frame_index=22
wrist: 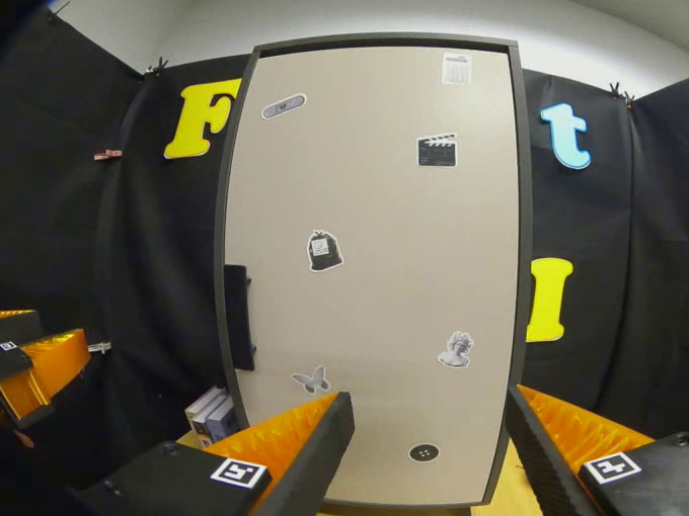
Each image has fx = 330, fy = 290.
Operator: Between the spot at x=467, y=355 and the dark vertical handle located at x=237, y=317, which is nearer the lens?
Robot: the spot at x=467, y=355
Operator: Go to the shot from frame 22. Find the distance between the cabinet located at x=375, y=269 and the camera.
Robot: 0.335 m
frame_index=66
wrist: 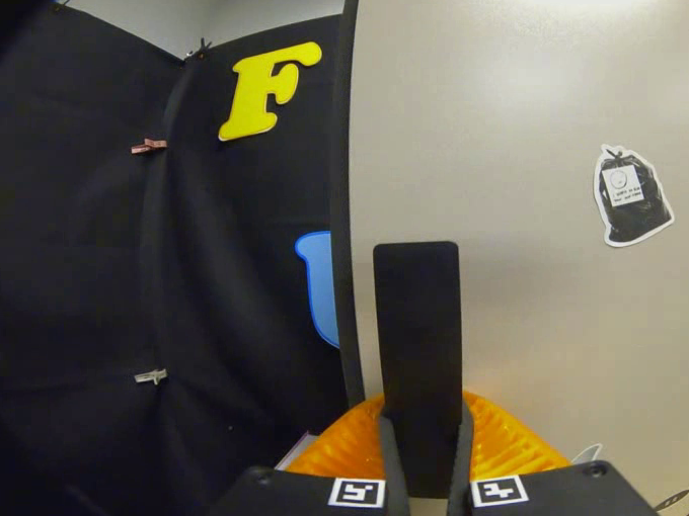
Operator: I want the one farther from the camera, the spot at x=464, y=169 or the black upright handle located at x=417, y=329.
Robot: the spot at x=464, y=169
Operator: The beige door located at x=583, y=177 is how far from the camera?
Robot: 0.101 m
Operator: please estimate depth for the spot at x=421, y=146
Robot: 0.123 m
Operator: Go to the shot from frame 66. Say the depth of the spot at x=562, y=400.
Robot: 0.107 m
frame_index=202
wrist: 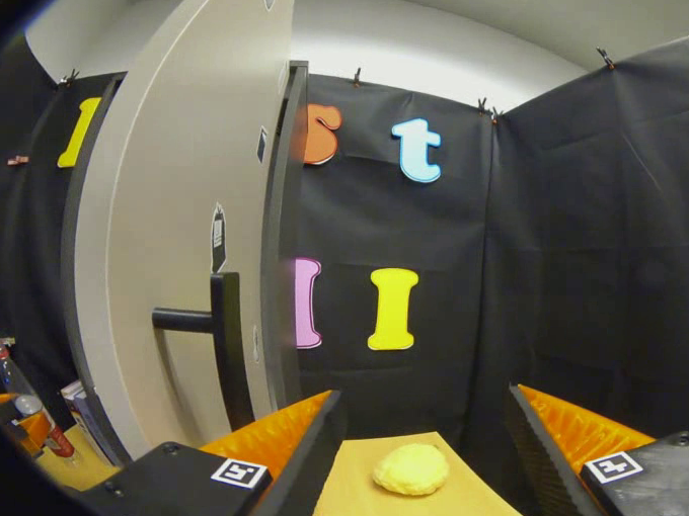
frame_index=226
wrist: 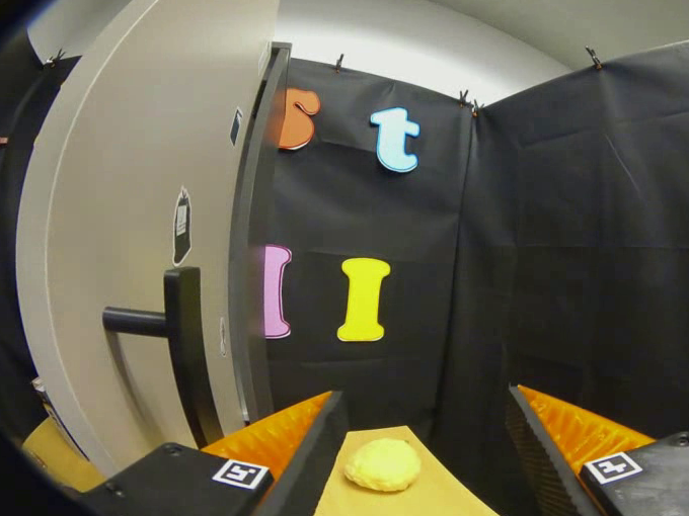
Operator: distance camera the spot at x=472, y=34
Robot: 1.140 m
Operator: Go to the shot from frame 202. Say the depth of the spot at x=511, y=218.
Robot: 0.884 m
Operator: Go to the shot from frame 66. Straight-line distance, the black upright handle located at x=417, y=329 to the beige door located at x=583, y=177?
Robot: 0.095 m
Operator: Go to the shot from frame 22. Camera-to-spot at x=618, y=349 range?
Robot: 0.728 m
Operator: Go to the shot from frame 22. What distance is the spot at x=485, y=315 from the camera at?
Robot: 0.310 m
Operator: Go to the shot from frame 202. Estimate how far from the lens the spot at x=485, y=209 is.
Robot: 0.999 m
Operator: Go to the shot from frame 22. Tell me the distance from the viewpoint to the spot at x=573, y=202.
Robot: 0.776 m
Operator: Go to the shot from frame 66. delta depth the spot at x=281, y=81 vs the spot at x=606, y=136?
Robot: 0.555 m
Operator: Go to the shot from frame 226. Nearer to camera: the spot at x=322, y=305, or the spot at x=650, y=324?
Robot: the spot at x=650, y=324
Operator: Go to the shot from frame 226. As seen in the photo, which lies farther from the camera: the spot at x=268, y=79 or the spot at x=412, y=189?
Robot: the spot at x=412, y=189
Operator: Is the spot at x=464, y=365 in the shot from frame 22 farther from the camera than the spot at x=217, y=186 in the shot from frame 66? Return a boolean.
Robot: false
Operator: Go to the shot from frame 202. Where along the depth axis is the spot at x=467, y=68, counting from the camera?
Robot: 1.089 m
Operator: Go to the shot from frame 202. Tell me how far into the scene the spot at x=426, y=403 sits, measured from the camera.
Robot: 0.957 m
